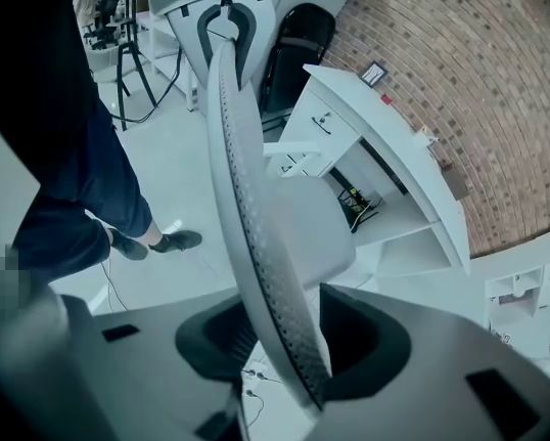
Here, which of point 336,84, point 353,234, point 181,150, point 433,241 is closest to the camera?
point 336,84

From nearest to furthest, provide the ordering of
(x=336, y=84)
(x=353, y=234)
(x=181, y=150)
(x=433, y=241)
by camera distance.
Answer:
(x=336, y=84)
(x=433, y=241)
(x=181, y=150)
(x=353, y=234)

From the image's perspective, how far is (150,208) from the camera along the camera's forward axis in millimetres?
783

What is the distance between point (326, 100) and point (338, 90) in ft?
0.23

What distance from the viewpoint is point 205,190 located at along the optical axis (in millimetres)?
913

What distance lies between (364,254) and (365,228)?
0.20 meters

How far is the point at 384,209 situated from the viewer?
96.9cm

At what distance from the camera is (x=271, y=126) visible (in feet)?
3.32

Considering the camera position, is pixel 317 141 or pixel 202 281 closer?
pixel 317 141

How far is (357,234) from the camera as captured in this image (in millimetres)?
1036

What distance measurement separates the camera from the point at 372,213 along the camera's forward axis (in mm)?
1061

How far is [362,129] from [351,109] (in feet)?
0.28

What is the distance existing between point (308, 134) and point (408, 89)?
0.70m

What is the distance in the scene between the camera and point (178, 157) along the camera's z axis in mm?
917

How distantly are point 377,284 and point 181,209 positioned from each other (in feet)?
4.93

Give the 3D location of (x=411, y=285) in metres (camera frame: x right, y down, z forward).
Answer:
(1.244, 0.637, 1.066)

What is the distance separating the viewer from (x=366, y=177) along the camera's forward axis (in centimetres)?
100.5

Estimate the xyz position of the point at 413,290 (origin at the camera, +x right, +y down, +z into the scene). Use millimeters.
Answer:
(1234, 662, 1026)

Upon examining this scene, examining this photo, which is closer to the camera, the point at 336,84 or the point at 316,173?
the point at 336,84

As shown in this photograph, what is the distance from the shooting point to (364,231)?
3.215 ft

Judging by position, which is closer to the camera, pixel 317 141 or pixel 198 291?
pixel 317 141

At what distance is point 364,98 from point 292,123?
0.36 meters

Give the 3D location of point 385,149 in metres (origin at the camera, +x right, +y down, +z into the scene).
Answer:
(0.411, -0.263, 0.457)
